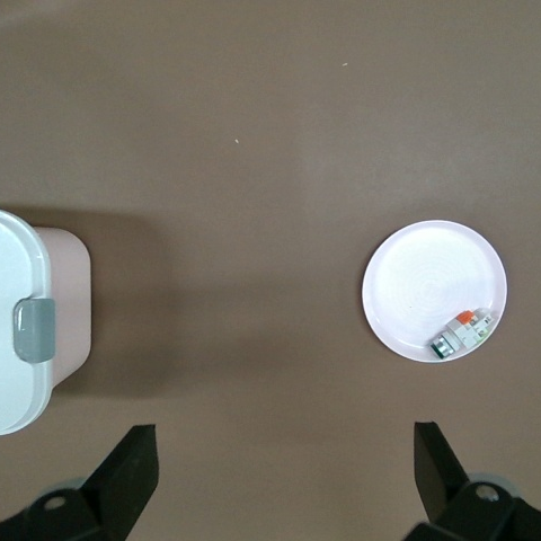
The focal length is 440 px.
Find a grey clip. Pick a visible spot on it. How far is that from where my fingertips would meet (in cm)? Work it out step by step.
Where the fingertips would meet: at (286, 431), depth ≈ 16.4 cm
Grey clip: at (32, 330), depth ≈ 43.3 cm
Forward = object depth - fingertip depth = 43.3 - 16.4 = 26.9 cm
Right of the fingertips ≈ -27.2 cm
Down from the fingertips ≈ -0.1 cm
Straight-line distance = sqrt(forward^2 + right^2 + down^2) = sqrt(26.9^2 + (-27.2)^2 + (-0.1)^2) = 38.3 cm
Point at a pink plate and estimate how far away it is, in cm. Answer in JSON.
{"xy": [425, 283], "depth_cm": 57.0}
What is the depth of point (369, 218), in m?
0.567
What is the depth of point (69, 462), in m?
0.616
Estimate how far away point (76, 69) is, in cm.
55.7
